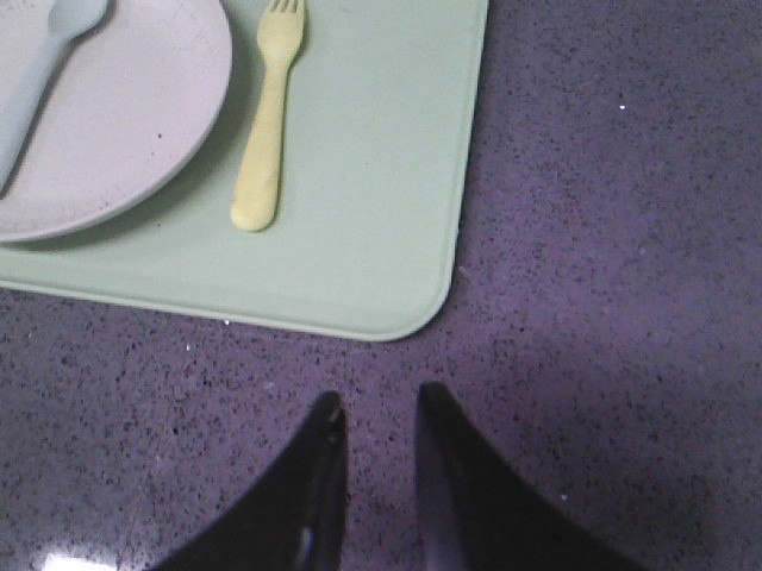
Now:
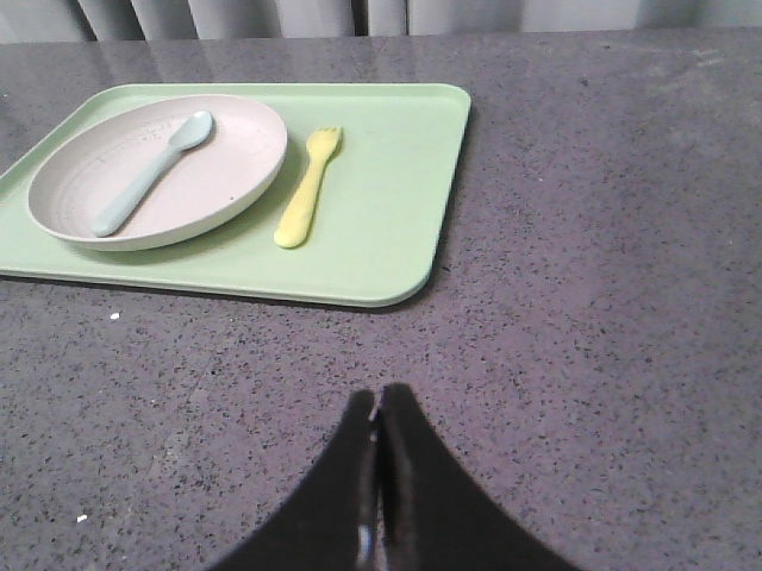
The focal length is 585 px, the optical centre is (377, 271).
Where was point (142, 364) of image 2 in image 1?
[79, 416]
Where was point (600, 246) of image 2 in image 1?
[660, 240]
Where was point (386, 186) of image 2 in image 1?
[378, 118]
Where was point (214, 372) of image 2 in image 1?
[178, 432]
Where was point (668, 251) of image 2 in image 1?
[743, 253]
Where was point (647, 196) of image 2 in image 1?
[721, 156]
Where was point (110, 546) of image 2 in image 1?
out of view
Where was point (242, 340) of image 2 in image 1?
[207, 381]
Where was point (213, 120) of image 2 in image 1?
out of view
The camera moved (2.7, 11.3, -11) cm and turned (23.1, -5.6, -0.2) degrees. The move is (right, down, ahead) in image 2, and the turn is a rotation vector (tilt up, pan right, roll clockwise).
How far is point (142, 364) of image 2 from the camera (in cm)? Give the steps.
In image 1: (79, 416)
Lens distortion: small
Without the rotation = (79, 416) rotated by (-23.1, 5.6, 0.2) degrees = (95, 695)
Parallax in y = 695 − 364 = 331 px
Pixels from centre = 695 − 271 = 424 px
Depth = (focal length × move down − pixels from centre × move ahead) / parallax = (585 × 11.3 − 424 × (-11)) / 331 = (6610.5 − (-4664)) / 331 = 11274.5 / 331 = 34.1 cm
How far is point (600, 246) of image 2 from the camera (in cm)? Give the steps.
In image 1: (660, 240)
Lens distortion: small
Without the rotation = (660, 240) rotated by (-23.1, 5.6, 0.2) degrees = (756, 492)
Parallax in y = 492 − 246 = 246 px
Pixels from centre = 492 − 271 = 221 px
Depth = (focal length × move down − pixels from centre × move ahead) / parallax = (585 × 11.3 − 221 × (-11)) / 246 = (6610.5 − (-2431)) / 246 = 9041.5 / 246 = 36.8 cm
